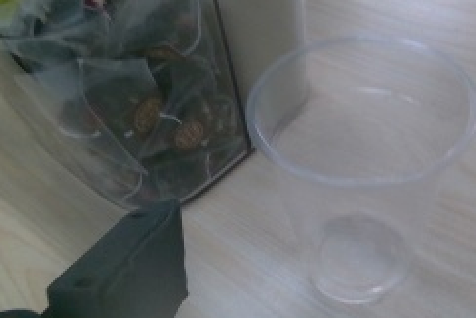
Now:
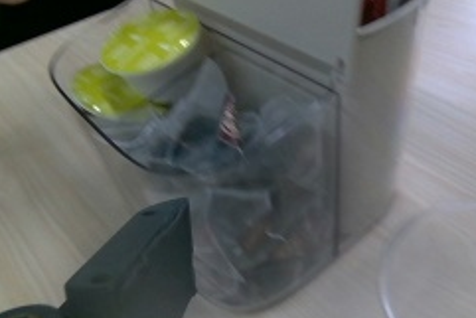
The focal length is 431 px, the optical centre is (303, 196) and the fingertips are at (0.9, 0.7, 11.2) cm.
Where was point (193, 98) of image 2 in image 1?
out of view
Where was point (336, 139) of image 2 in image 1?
[216, 5]
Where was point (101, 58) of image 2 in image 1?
out of view
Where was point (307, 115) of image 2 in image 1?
out of view
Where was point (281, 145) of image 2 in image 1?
[151, 7]
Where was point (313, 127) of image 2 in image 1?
out of view
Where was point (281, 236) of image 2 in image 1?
[175, 116]
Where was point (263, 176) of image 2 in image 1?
[138, 44]
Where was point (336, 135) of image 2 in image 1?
[214, 0]
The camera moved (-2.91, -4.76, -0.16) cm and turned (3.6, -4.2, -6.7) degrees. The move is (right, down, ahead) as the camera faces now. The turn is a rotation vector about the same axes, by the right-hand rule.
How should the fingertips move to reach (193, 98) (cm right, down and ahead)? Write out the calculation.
Same point in image 1: out of view, so can't triangulate
Depth: about 19.2 cm
Right of the camera = (x - centre x) * depth / focal length = (193 - 303) * 19.2 / 431 = -4.9 cm
Down from the camera = (y - centre y) * depth / focal length = (98 - 196) * 19.2 / 431 = -4.4 cm
From the fingertips = (right, down, depth) - fingertips = (-4.9, -4.4, 19.2) - (0.9, 0.7, 11.2) = (-5.8, -5.1, 8.0) cm
Between the fingers? no
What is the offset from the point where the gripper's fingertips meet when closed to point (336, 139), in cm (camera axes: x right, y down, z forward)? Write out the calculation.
Same point in image 1: (216, 5)
Lens distortion: small
Without the rotation = (216, 5) rotated by (-3.6, 4.2, 6.7) degrees = (271, 32)
Parallax in y = 32 - 139 = -107 px
Pixels from centre = 32 - 196 = -164 px
Depth = (focal length * move down - pixels from centre * move ahead) / parallax = (431 * (-4.76) - (-164) * (-0.16)) / (-107) = (-2051.56 - 26.24) / (-107) = -2077.8 / (-107) = 19.4 cm
Right of the camera = (x - centre x) * depth / focal length = (336 - 303) * 19.4 / 431 = 1.5 cm
Down from the camera = (y - centre y) * depth / focal length = (139 - 196) * 19.4 / 431 = -2.6 cm
From the fingertips = (right, down, depth) - fingertips = (1.5, -2.6, 19.4) - (0.9, 0.7, 11.2) = (0.6, -3.3, 8.2) cm
Between the fingers? no
